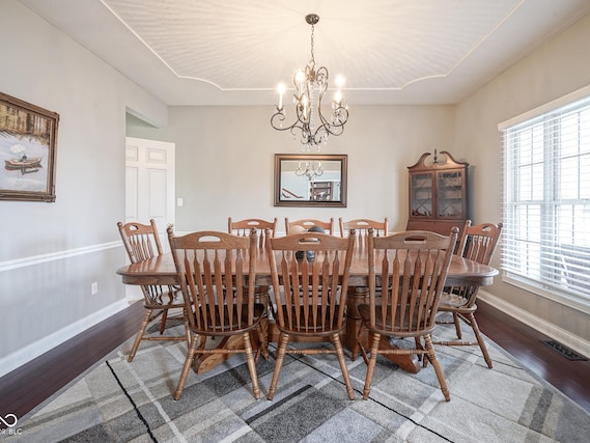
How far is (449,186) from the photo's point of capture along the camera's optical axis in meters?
3.60

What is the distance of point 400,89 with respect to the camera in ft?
11.6

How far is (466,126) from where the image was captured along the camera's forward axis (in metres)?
3.78

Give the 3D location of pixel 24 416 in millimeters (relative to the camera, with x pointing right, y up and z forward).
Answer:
(-1434, -1036, 1545)

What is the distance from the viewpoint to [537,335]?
7.82 ft

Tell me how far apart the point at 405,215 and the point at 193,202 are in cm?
322

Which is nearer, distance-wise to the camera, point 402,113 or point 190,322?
point 190,322

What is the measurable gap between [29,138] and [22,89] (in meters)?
0.35

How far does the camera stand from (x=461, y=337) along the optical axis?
2.34 meters

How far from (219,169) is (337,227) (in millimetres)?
2001

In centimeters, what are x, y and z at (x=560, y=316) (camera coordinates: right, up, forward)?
(229, -82, 231)

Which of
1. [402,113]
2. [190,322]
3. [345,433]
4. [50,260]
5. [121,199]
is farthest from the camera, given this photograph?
[402,113]

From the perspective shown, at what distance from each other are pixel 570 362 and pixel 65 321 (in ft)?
13.3

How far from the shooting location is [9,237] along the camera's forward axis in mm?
2078

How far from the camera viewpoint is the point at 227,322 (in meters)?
1.69

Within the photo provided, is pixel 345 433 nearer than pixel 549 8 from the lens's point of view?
Yes

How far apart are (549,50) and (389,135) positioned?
1912 millimetres

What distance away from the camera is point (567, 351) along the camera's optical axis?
2.11 m

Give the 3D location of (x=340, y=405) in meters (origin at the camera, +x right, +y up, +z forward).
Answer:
(0.26, -1.02, 1.55)

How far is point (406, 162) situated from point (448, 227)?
45.1 inches

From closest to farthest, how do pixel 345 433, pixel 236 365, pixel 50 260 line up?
pixel 345 433
pixel 236 365
pixel 50 260

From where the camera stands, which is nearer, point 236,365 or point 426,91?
point 236,365

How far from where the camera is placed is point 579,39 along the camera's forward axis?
2.16 m
